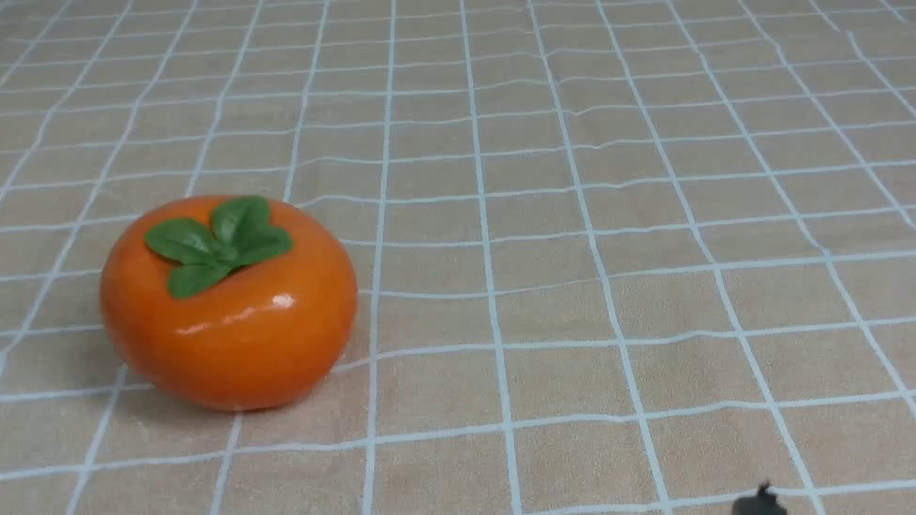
width check, the persimmon vs 8 inches: is it wider no
